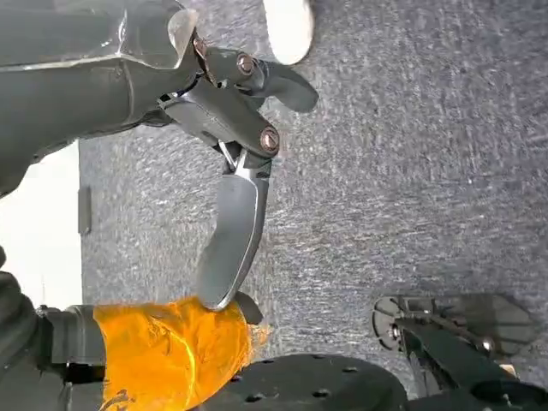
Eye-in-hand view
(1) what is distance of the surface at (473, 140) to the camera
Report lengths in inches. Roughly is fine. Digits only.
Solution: 24
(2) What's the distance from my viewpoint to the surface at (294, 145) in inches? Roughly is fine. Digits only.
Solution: 32
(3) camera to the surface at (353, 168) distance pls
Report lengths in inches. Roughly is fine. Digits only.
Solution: 29
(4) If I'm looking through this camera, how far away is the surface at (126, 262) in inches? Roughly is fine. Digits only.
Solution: 45
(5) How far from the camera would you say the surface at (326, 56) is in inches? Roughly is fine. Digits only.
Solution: 30
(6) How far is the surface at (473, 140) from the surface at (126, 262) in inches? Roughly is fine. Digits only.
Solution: 40
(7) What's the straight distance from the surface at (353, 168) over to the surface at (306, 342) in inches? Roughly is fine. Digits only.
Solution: 15
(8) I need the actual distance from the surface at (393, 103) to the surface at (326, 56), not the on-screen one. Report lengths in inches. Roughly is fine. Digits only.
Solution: 7
